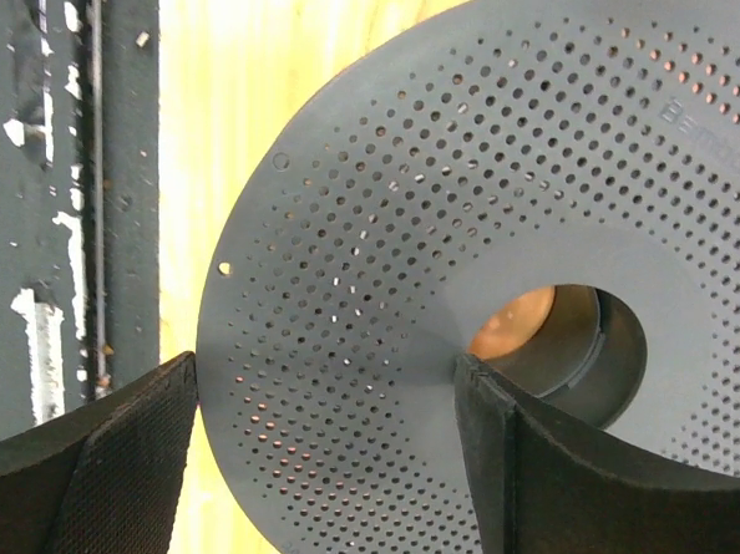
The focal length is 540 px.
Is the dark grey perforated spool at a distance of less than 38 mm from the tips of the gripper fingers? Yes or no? no
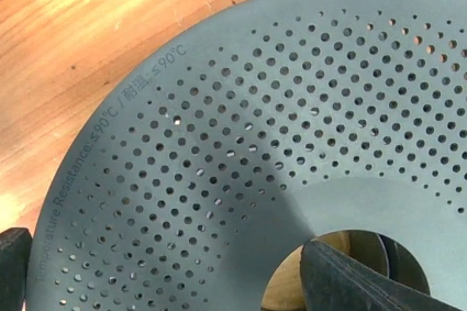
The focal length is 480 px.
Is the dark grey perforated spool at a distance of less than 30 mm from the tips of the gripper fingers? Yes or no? no
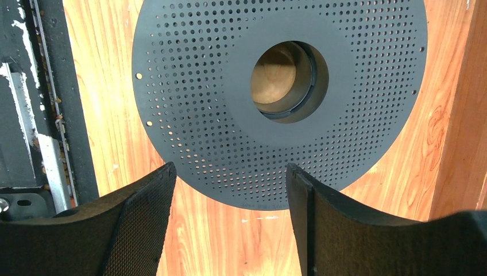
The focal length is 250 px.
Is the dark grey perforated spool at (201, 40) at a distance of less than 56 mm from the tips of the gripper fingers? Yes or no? no
